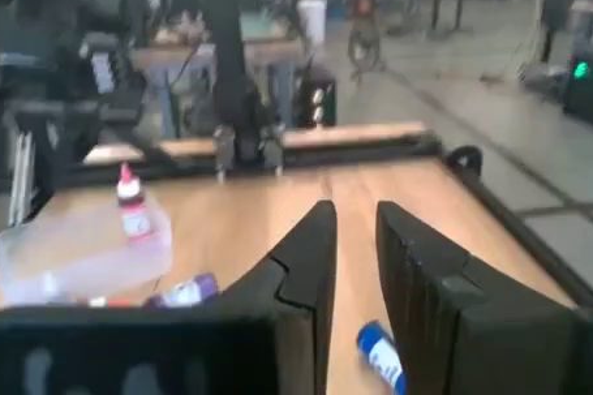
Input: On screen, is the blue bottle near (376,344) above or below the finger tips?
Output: Below
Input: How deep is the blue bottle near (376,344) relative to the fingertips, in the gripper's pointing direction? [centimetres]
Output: 21.5 cm
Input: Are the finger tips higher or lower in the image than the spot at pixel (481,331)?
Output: Higher
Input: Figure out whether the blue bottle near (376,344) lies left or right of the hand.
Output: Right
